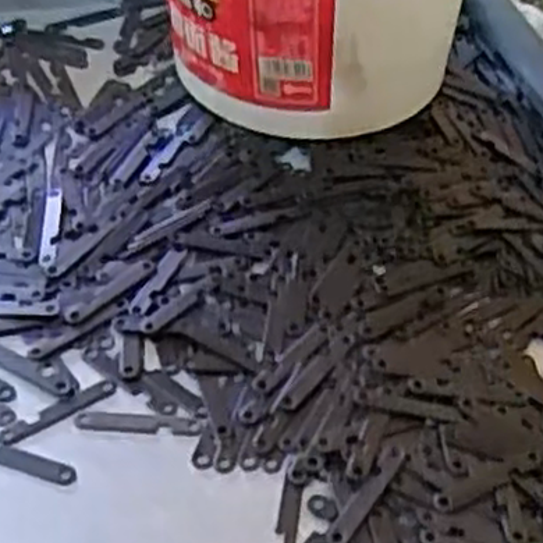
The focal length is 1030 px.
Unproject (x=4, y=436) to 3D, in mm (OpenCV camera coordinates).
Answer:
(-107, 66, 422)

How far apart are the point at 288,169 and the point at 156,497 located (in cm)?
21.2

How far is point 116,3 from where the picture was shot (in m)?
0.647

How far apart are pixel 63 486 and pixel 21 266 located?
121 mm

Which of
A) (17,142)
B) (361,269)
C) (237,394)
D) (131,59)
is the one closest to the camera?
(237,394)

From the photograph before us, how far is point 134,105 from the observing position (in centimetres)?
58.8

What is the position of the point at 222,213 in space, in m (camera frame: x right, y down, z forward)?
(-0.025, -0.029, 0.522)

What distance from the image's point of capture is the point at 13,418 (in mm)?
428

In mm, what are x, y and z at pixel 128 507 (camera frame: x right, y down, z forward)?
(-56, 92, 407)

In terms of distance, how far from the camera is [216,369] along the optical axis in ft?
1.483

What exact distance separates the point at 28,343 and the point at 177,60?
8.43 inches

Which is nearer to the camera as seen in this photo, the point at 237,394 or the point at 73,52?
the point at 237,394

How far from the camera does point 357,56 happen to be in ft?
1.736

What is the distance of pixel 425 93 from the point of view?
1.902ft

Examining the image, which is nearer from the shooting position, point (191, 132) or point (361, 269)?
point (361, 269)

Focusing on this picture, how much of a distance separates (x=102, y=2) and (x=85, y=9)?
11mm

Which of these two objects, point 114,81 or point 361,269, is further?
point 114,81

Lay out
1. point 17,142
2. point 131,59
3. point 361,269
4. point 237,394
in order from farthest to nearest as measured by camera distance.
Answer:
1. point 131,59
2. point 17,142
3. point 361,269
4. point 237,394

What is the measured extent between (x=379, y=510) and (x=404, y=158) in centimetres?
22.3

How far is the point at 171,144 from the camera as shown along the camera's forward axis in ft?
1.830

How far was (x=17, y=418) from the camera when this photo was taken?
0.429 metres

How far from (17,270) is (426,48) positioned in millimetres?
246

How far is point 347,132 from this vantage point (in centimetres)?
56.9
